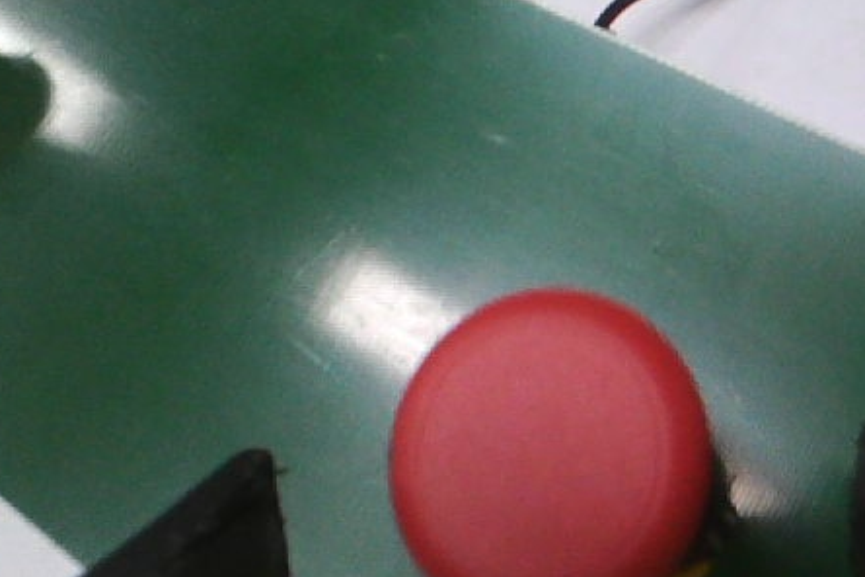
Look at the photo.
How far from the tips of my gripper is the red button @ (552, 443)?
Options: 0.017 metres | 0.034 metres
0.017 metres
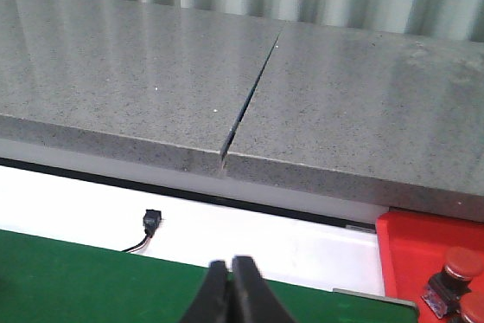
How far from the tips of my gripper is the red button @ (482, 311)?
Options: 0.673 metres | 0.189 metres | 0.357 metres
0.357 metres
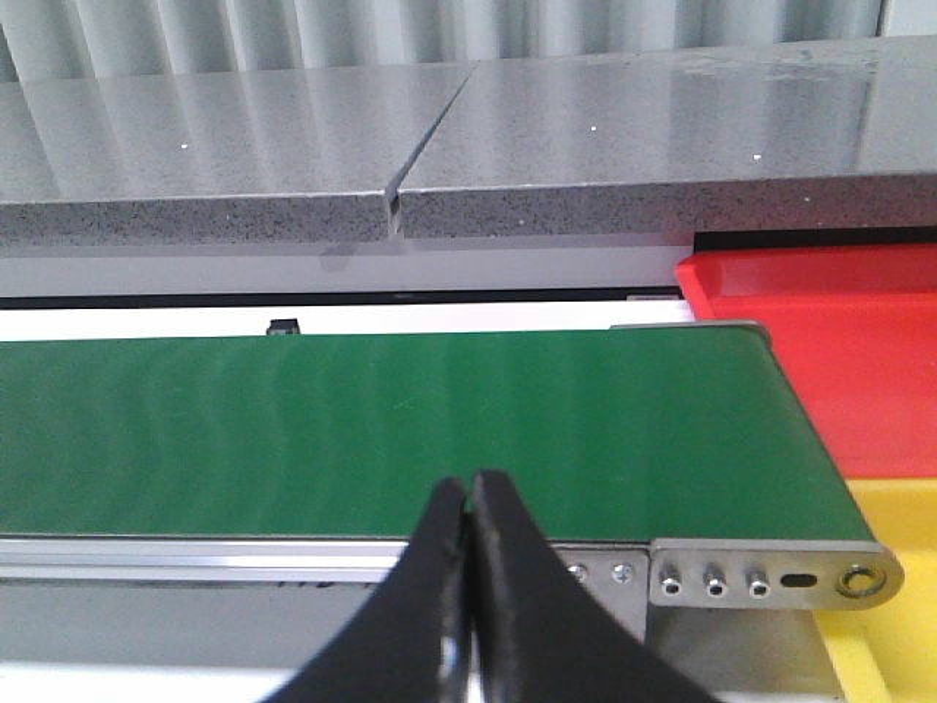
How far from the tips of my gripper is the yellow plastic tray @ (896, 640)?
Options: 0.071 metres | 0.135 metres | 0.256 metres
0.256 metres
